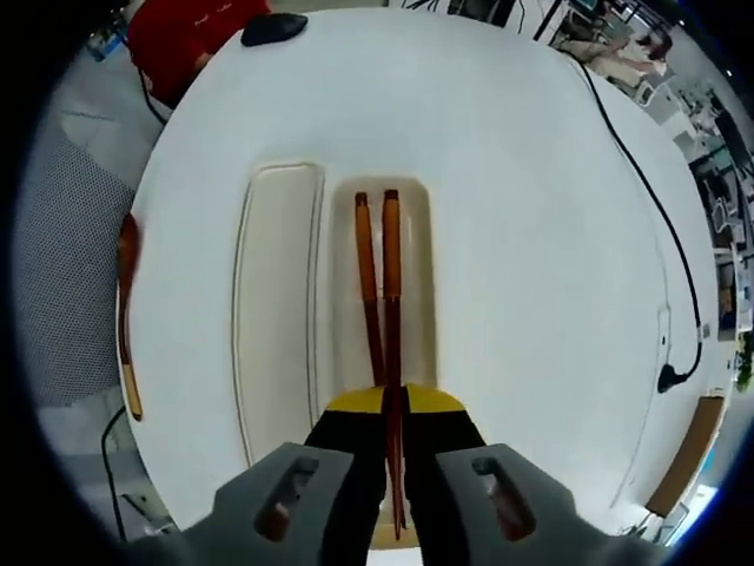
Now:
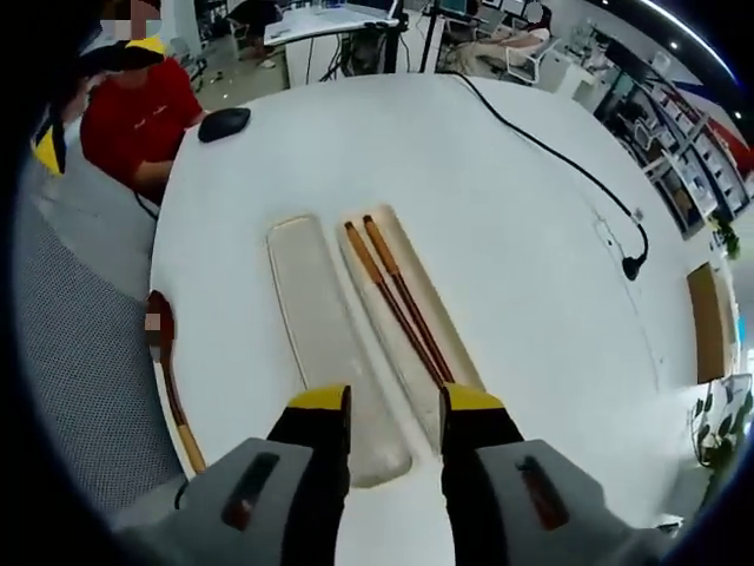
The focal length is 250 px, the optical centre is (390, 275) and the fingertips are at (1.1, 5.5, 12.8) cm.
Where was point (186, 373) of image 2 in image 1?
[139, 312]
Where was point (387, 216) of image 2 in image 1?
[417, 200]
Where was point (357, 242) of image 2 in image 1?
[363, 227]
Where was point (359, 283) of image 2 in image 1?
[342, 288]
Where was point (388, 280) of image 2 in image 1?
[381, 300]
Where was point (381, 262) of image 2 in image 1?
[381, 269]
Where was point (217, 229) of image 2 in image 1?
[210, 153]
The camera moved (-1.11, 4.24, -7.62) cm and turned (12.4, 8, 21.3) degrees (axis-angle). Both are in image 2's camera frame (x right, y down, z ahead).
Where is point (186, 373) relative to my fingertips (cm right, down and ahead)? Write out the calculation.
In image 1: (139, 312)
Lens distortion: too large to triangulate
Estimated depth: about 15.6 cm
Right of the camera: about -18.5 cm
Down from the camera: about 8.9 cm
Offset = (right, down, depth) - fingertips = (-18.5, 8.9, 15.6) - (1.1, 5.5, 12.8) = (-19.6, 3.4, 2.8) cm
Is that point where the fingertips would close? no
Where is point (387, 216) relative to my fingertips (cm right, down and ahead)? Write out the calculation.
In image 1: (417, 200)
Lens distortion: small
Corrected for the turn = (417, 200) rotated by (-12.4, -8, -21.3) degrees = (364, 257)
Disparity in y = 257 - 216 = 41 px
Pixels from centre = 257 - 275 = -18 px
Depth = (focal length * move down - pixels from centre * move ahead) / disparity = (250 * 4.24 - (-18) * (-7.62)) / 41 = (1060 - 137.16) / 41 = 922.84 / 41 = 22.5 cm
Right of the camera = (x - centre x) * depth / focal length = (387 - 390) * 22.5 / 250 = -0.3 cm
Down from the camera = (y - centre y) * depth / focal length = (216 - 275) * 22.5 / 250 = -5.3 cm
Offset = (right, down, depth) - fingertips = (-0.3, -5.3, 22.5) - (1.1, 5.5, 12.8) = (-1.4, -10.8, 9.7) cm
Is that point where the fingertips would close? no
